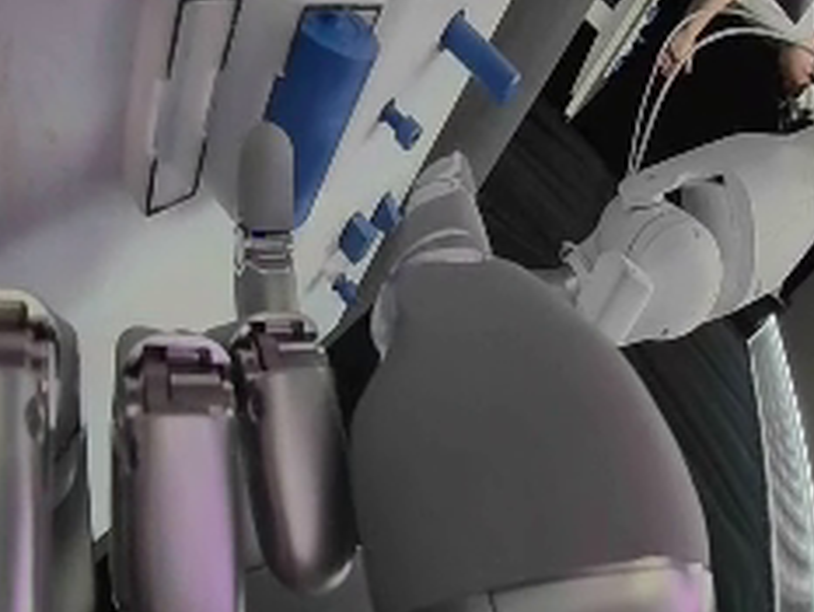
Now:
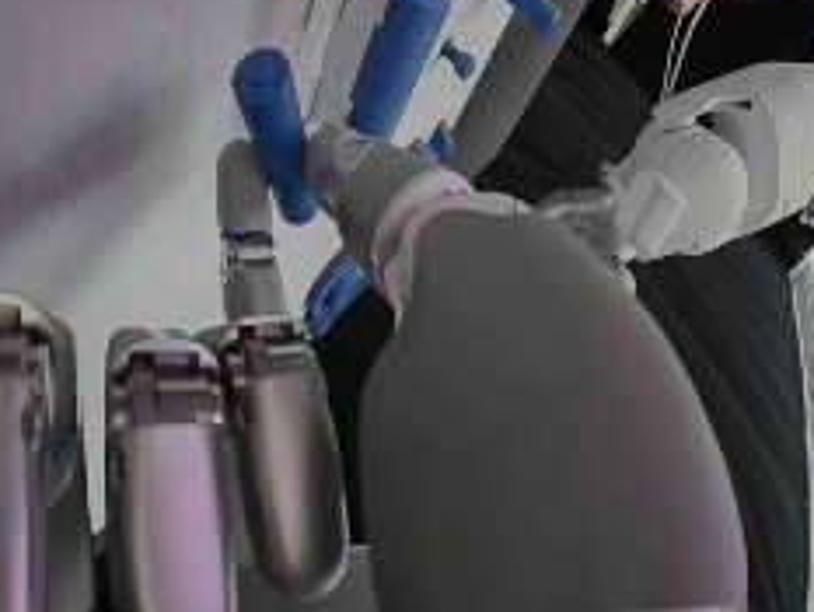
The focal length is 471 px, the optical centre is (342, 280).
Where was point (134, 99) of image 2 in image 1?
out of view
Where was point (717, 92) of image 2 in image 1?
[687, 167]
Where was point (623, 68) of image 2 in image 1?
[586, 142]
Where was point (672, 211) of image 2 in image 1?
[640, 297]
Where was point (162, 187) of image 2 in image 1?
out of view
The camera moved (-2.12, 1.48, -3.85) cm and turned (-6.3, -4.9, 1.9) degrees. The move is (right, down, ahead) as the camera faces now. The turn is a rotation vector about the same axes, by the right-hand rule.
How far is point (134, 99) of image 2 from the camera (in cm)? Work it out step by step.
Same point in image 1: out of view, so can't triangulate
Estimated depth: about 11.8 cm
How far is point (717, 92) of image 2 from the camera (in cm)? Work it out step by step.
Same point in image 1: (687, 167)
Lens distortion: too large to triangulate
Estimated depth: about 31.2 cm
